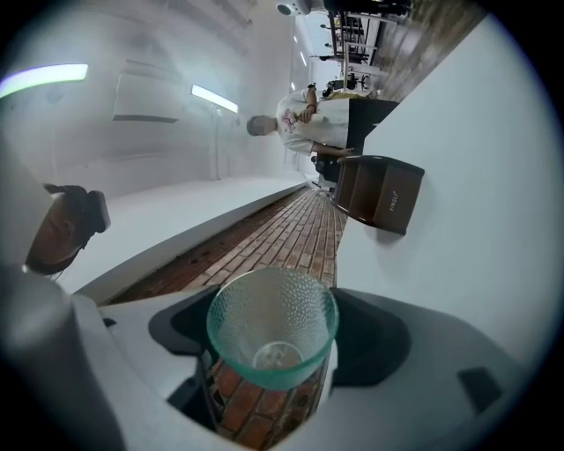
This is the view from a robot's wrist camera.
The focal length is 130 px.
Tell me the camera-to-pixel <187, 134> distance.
1.60m
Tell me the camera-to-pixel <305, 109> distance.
0.75m
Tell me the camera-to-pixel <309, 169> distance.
3.82m
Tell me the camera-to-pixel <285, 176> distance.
3.21m
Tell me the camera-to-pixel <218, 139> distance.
1.99m
